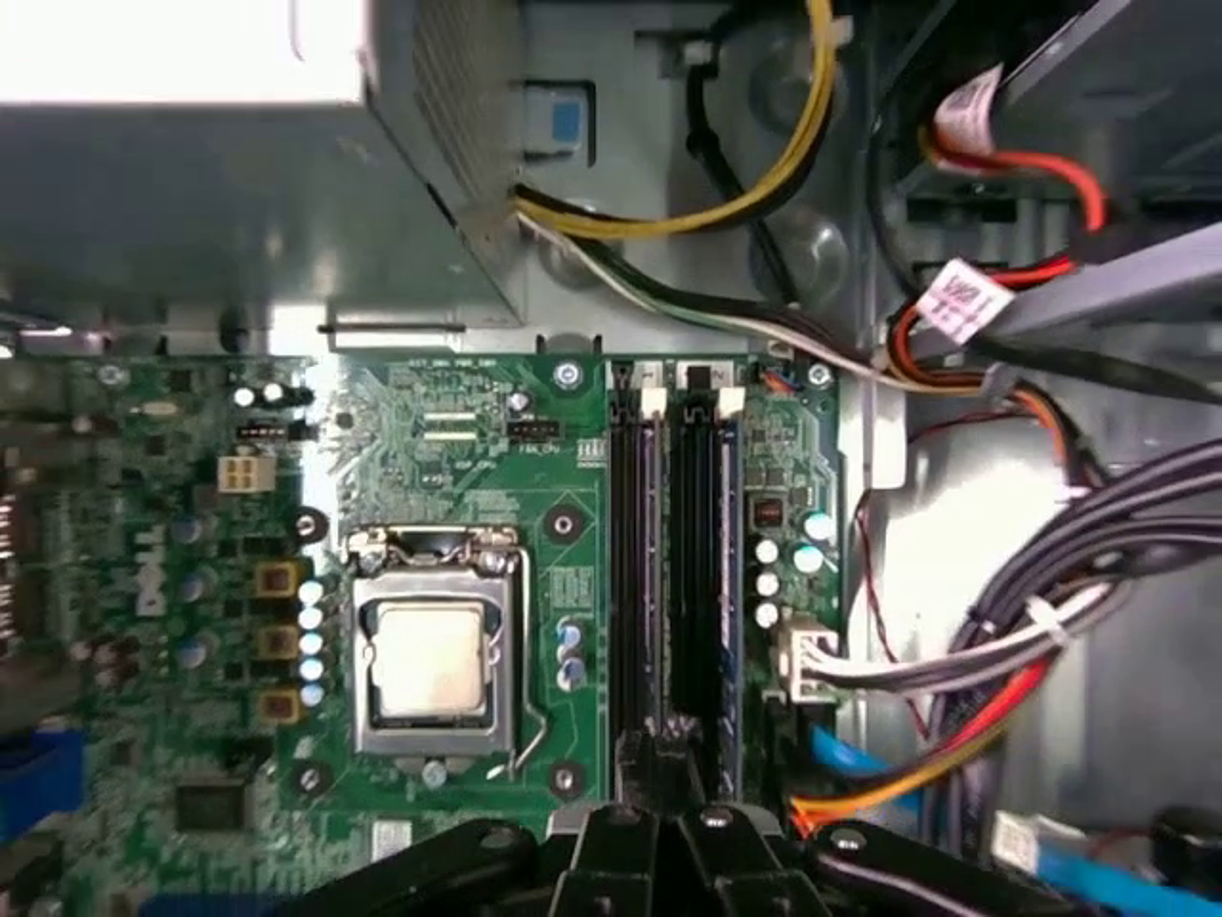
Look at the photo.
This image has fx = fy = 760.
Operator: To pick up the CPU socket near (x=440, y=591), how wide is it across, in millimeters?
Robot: 47mm.
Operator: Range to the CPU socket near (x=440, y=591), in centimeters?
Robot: 22cm.
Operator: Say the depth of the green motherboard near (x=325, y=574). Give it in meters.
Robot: 0.22m.
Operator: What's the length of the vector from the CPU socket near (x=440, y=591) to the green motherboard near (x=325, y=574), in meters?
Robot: 0.03m.
